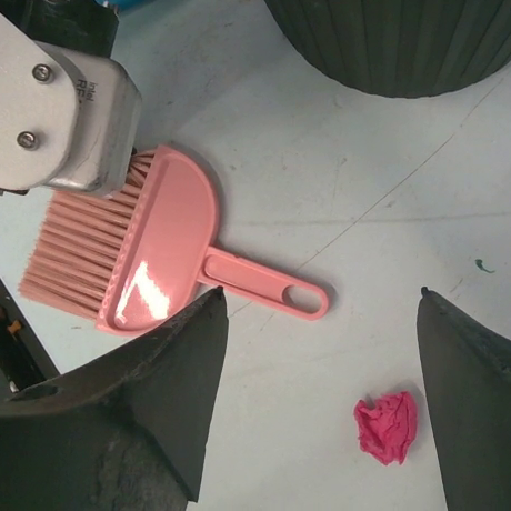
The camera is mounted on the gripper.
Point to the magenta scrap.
x=388, y=426
